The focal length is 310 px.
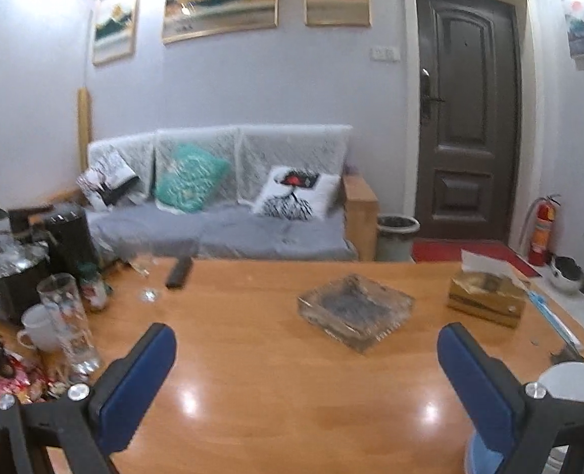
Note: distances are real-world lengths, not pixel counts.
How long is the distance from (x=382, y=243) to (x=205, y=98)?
4.583ft

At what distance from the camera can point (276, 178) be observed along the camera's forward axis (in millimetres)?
1667

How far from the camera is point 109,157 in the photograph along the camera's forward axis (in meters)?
1.796

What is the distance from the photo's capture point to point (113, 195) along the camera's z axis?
5.746 feet

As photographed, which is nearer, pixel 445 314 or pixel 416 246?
pixel 445 314

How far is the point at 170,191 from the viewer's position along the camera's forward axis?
1.725m

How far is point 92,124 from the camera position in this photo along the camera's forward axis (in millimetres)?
1913

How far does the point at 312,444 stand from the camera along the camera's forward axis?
0.291m

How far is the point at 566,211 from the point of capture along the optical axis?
1432 millimetres

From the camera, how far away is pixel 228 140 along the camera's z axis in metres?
1.737

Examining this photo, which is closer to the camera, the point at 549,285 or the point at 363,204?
the point at 363,204

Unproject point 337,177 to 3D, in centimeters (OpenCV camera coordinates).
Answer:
(25.0, -32.8, 166.6)

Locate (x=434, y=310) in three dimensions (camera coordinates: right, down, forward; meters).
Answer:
(0.271, 0.142, 0.538)

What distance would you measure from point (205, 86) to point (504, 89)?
2.109 m

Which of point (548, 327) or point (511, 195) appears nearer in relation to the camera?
point (548, 327)

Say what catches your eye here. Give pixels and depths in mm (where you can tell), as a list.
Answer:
- sofa (218, 216): 1541 mm
- mug (39, 332)

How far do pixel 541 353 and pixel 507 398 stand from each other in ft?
1.631

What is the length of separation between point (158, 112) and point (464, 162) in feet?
7.105
